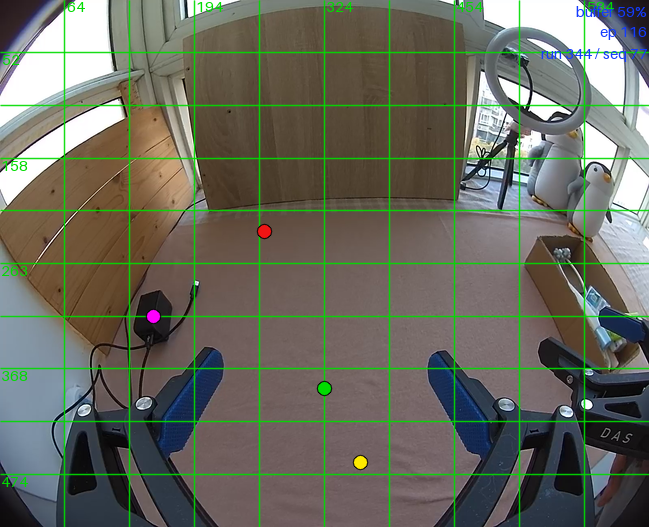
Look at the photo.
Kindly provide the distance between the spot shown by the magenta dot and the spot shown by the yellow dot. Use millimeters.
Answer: 326mm
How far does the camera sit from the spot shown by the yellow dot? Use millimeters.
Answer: 206mm
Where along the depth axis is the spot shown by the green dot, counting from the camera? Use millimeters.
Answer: 267mm
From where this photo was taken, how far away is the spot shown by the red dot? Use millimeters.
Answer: 473mm
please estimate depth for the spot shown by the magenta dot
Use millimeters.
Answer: 293mm
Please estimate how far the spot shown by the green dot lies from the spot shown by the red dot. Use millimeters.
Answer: 320mm
